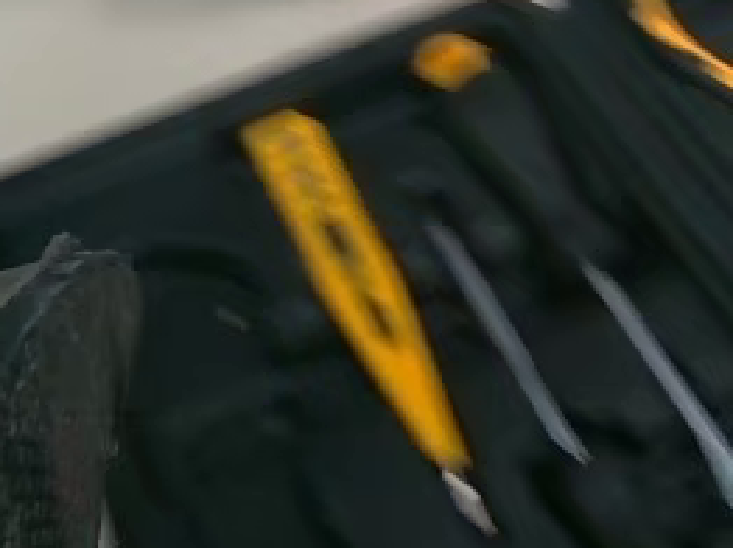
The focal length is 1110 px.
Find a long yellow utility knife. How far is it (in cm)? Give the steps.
Location: (345, 258)
Edge pixels: (349, 339), (411, 308)
Size in pixels = √((411 - 349)² + (339 - 308)²) = 69 px
Physical size ≈ 1.6 cm
Distance = focal length × physical size / size in pixels = 1110 × 1.6 / 69 = 25.7 cm
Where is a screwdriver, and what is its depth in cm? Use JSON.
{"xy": [488, 118], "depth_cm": 28.8}
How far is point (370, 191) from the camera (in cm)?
28.5
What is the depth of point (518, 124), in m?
0.288
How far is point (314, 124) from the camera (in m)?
0.301
